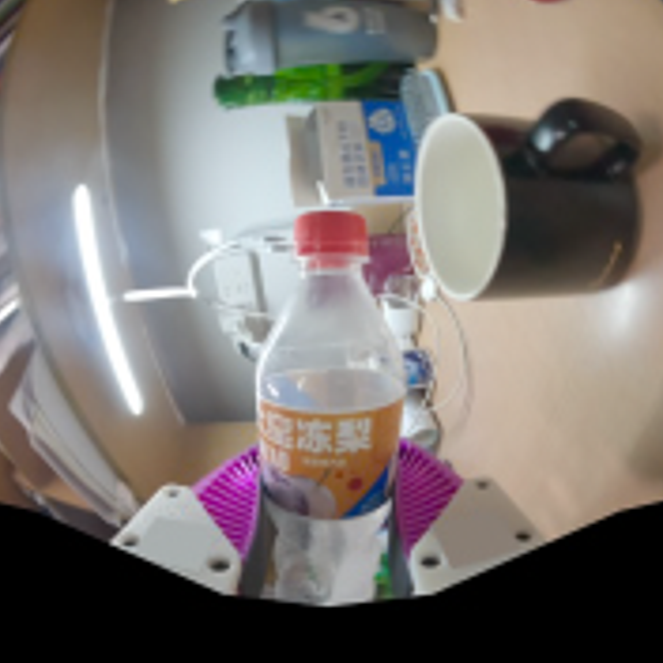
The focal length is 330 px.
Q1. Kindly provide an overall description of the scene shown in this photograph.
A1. A gripper with purple ribbed fingers is positioned around a clear plastic bottle with a red cap and an orange label. Behind it is a cluttered desk holding a black mug with a white interior, white cables, a blue and white box and a grey bottle-like container. A bright strip of light is visible on the left side.

Q2. What's the distance from my viewpoint to the point at (329, 141) (centimetres)? Just the number.
A2. 32.4

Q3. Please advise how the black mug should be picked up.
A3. Grasp the mug securely by its handle or around its body, and keep it upright in case it contains liquid.

Q4. how far behind the point near (461, 205), depth-wise, is the point at (408, 431) (centimetres)? Just the number.
A4. 26.4

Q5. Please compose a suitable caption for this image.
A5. A robotic gripper holds a red-capped plastic bottle at a cluttered desk.

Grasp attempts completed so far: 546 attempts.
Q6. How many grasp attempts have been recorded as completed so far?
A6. 546 attempts

Q7. In this photo, does the point at (348, 499) lie less than 18 centimeters from the point the shot was taken from?
A7. Yes

Q8. Which of these is closer to the viewer: the point at (389, 431) or the point at (514, 96)?
A8. point at (389, 431)

